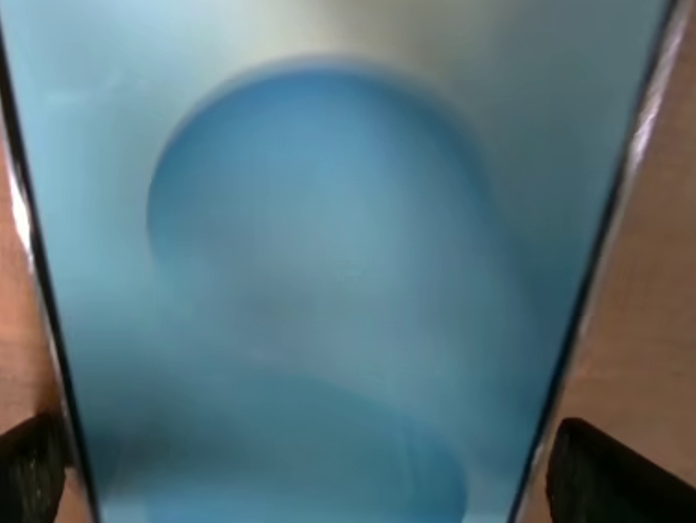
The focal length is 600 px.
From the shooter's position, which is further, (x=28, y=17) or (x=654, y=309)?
(x=654, y=309)

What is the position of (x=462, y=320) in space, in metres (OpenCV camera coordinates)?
(0.016, 0.008, 0.087)

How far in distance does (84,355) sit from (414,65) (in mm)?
60

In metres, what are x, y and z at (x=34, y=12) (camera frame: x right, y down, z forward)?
(-0.034, -0.027, 0.062)

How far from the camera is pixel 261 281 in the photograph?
7.9 cm

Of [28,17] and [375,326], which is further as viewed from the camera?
[375,326]

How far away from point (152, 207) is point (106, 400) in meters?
0.033

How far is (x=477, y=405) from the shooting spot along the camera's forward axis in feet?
0.313

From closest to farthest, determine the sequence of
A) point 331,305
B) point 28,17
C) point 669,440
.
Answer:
point 28,17
point 331,305
point 669,440

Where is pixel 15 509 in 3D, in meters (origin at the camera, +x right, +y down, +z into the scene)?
(-0.044, 0.033, 0.078)

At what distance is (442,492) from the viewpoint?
0.104 meters

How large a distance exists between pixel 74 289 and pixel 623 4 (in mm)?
77

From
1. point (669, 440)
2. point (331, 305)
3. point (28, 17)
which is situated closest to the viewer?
point (28, 17)

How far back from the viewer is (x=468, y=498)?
10.5 centimetres

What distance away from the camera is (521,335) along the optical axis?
0.090m

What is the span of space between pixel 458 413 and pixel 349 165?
0.045m

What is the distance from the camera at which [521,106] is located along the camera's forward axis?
7.3 centimetres

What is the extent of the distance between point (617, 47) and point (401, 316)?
1.70 inches

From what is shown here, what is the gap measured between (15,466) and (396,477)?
5.7cm

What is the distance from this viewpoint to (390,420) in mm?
94

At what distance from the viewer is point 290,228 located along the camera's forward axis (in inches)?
2.99

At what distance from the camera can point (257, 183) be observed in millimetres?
73

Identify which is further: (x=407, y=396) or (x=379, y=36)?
(x=407, y=396)
